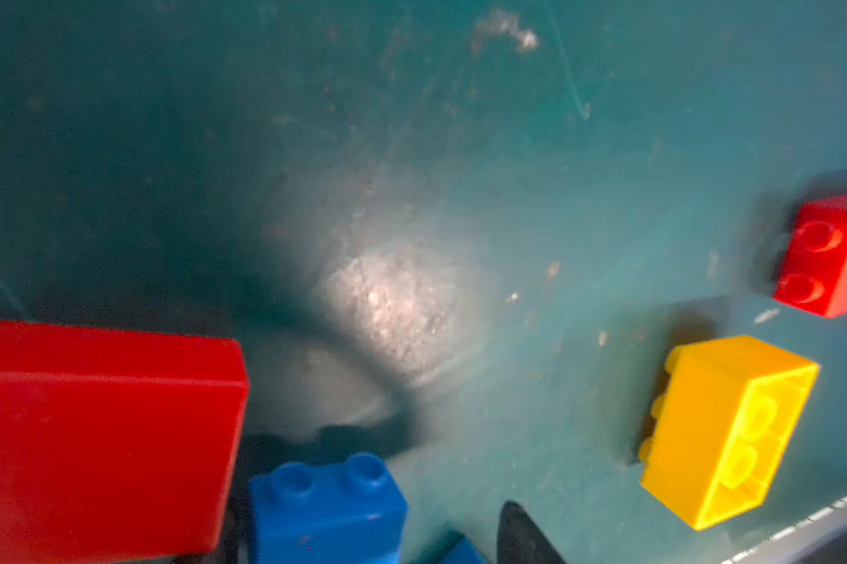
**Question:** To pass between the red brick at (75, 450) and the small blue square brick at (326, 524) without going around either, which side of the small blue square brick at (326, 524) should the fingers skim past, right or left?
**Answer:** left

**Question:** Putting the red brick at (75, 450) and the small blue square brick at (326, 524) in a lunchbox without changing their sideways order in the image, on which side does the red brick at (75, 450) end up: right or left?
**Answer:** left

